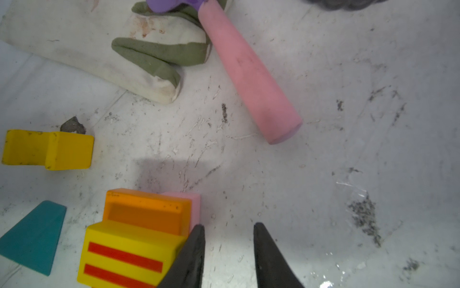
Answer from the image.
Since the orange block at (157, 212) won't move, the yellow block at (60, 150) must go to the right in the image to meet it.
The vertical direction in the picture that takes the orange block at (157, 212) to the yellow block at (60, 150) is up.
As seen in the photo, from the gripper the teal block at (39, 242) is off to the left.
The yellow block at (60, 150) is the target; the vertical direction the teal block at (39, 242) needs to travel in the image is up.
